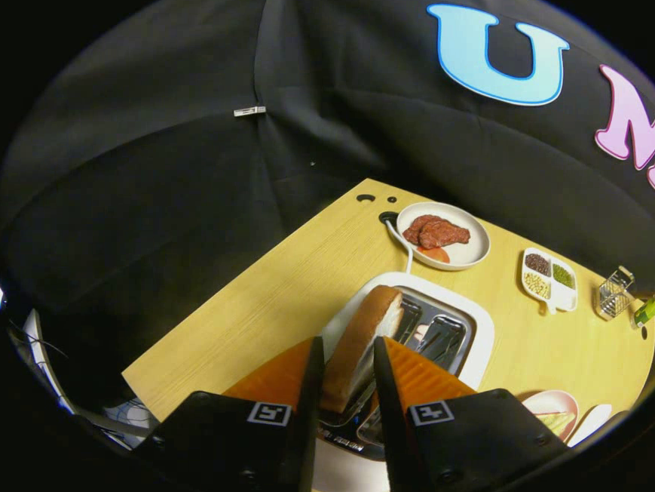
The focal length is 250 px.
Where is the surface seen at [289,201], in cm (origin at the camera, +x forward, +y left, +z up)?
(82.8, 13.3, 17.5)

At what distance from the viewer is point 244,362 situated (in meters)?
0.29

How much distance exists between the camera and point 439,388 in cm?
7.8

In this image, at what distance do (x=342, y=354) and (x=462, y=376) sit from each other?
0.09 metres

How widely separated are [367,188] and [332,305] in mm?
434

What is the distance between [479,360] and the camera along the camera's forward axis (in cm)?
13.6

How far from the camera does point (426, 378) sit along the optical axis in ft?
0.29

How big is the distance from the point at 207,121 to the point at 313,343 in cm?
65.5

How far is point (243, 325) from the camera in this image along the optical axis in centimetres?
33.9

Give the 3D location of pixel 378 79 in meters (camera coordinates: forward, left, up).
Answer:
(0.483, -0.116, 0.487)

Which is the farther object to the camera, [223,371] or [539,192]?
[539,192]

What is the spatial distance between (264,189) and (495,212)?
69.1 centimetres

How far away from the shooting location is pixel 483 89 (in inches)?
13.79

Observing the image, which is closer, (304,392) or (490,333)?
(304,392)

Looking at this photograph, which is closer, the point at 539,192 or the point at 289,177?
the point at 539,192

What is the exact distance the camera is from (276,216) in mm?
851

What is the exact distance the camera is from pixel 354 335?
0.13 m
